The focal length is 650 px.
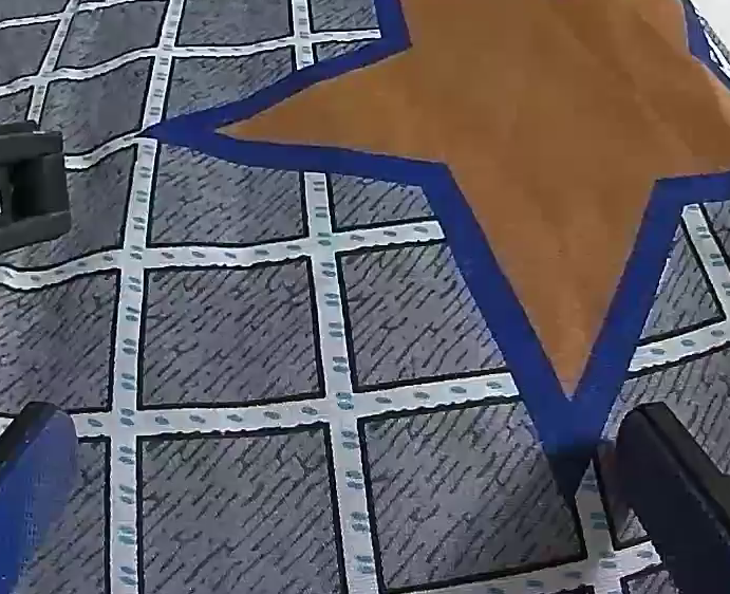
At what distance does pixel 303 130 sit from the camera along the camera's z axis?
0.537ft

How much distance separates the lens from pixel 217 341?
0.433ft

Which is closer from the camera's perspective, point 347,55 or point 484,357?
point 484,357

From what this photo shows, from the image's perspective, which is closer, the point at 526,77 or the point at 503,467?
the point at 503,467

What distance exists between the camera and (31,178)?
102 millimetres

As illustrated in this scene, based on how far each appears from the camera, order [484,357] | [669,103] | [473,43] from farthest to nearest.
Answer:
[473,43]
[669,103]
[484,357]

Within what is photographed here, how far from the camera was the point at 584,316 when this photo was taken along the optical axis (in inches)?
5.07

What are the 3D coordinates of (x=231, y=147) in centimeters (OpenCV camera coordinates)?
(-3.4, -3.8, 16.2)

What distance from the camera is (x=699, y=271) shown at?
5.12 inches

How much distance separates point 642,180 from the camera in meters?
0.144

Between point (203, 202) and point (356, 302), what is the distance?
0.047 meters

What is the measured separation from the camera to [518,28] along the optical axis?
179mm

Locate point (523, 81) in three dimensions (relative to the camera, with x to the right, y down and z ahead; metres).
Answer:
(0.044, -0.058, 0.167)

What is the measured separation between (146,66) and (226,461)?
0.410ft

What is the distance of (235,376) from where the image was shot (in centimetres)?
12.8

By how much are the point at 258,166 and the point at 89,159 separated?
0.048 meters

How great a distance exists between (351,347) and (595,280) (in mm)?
53

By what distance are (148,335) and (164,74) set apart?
3.44 inches

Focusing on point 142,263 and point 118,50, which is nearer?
point 142,263

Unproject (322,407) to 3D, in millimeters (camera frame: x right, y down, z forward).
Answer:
(-8, 21, 124)

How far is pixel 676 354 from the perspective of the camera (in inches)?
4.80

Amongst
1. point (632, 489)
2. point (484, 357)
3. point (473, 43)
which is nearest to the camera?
point (632, 489)

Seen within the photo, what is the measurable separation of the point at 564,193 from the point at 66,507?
0.127m
